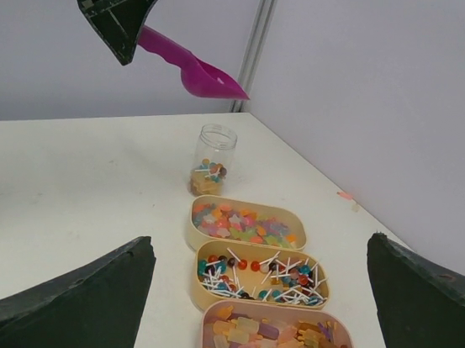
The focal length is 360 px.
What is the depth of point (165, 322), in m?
0.437
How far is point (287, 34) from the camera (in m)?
0.882
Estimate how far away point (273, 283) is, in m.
0.523
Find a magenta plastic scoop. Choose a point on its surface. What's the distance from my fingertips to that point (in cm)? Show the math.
Where the fingertips would meet: pixel (259, 243), depth ≈ 14.9 cm
Magenta plastic scoop: pixel (208, 83), depth ≈ 47.7 cm
Ahead = object depth - fingertip depth = 47.7 - 14.9 = 32.8 cm
Right of the fingertips ≈ -7.0 cm
Down from the fingertips ≈ -17.1 cm
Total distance = √(ahead² + right² + down²) = √(32.8² + (-7.0)² + (-17.1)²) = 37.6 cm
